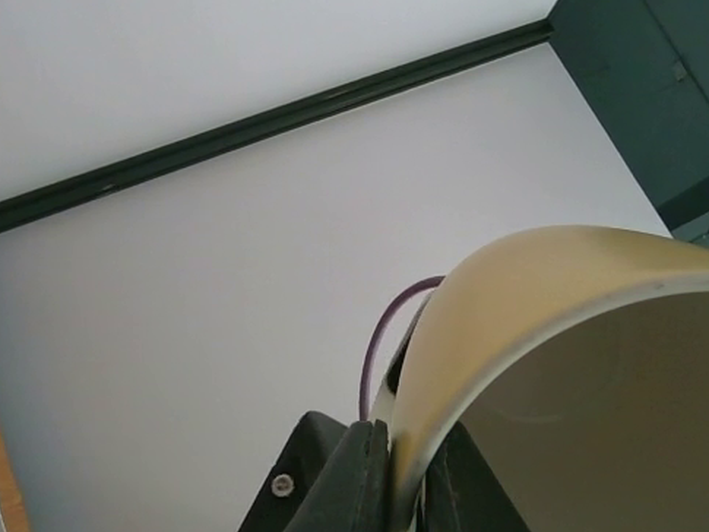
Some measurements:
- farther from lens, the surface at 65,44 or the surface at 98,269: the surface at 98,269
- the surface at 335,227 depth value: 85 centimeters
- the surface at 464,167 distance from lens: 89 centimeters
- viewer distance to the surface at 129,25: 59 centimeters
